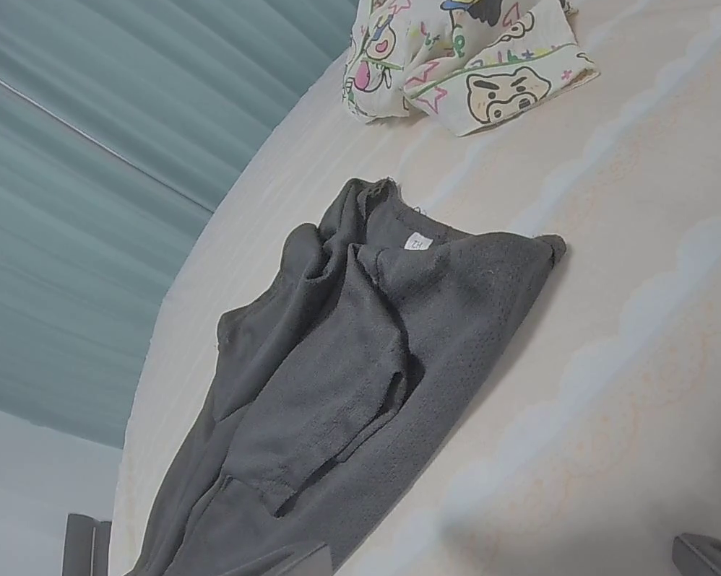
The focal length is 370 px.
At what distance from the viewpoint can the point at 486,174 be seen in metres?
0.20

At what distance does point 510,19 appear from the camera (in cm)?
22.2

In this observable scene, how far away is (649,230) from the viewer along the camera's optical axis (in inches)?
4.10

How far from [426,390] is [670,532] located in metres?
0.10

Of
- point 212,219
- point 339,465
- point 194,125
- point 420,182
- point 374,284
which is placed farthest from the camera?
point 194,125

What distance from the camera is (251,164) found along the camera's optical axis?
1192 millimetres

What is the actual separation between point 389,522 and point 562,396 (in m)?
0.09

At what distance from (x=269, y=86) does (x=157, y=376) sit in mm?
1177

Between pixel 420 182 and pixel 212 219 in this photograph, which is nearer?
pixel 420 182

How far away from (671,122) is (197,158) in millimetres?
1706

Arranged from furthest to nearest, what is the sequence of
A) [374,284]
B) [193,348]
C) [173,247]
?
[173,247]
[193,348]
[374,284]

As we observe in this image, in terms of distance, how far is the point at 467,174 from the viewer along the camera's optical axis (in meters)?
0.21

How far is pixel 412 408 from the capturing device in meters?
0.14

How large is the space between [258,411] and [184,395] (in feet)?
1.09

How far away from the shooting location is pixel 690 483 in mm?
59

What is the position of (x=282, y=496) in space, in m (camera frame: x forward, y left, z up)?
(0.179, 0.045, -0.102)

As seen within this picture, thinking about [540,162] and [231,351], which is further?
[231,351]

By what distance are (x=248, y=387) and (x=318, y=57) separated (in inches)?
60.69

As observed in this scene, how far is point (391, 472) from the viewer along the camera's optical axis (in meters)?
0.14

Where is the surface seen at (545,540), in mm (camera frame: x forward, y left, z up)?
(81, -49, -72)

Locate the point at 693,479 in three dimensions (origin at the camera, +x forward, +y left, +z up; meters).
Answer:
(0.059, -0.079, -0.046)

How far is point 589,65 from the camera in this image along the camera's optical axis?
174 millimetres

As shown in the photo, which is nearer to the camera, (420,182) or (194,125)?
(420,182)
